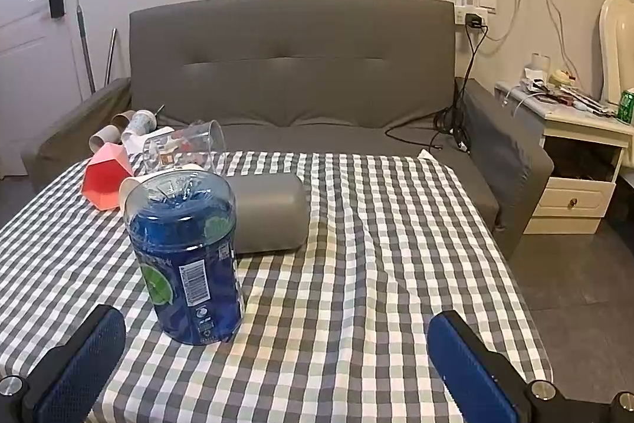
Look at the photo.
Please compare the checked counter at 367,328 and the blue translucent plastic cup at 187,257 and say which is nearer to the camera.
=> the blue translucent plastic cup
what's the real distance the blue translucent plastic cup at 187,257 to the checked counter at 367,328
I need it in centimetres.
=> roughly 14.0 centimetres
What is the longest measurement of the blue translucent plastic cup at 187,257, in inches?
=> roughly 5.0 inches
